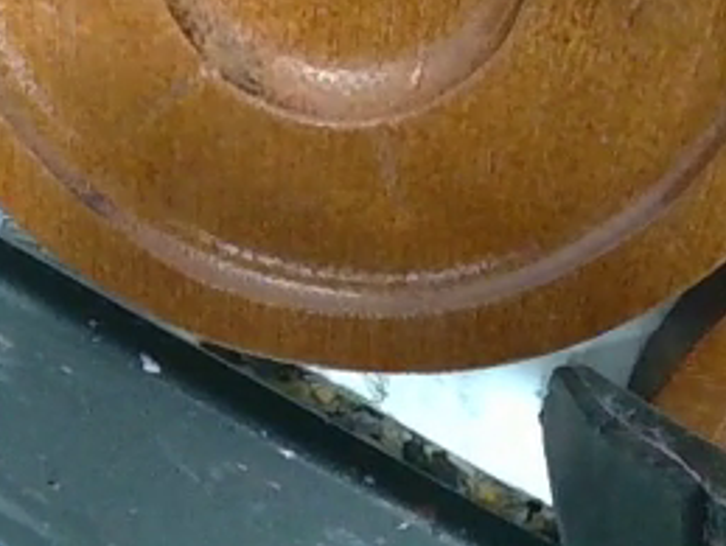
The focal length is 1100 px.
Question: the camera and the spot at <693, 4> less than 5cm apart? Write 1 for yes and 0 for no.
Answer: 0

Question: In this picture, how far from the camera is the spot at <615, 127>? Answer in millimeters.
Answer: Somewhere near 119mm.

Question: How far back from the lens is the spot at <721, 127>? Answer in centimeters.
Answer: 11.7cm or so.

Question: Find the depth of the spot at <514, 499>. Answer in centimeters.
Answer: Approximately 17.7cm.

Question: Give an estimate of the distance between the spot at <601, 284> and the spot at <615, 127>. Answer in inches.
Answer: Somewhere around 0.7in.

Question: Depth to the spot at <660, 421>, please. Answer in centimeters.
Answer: Depth: 12.2cm.

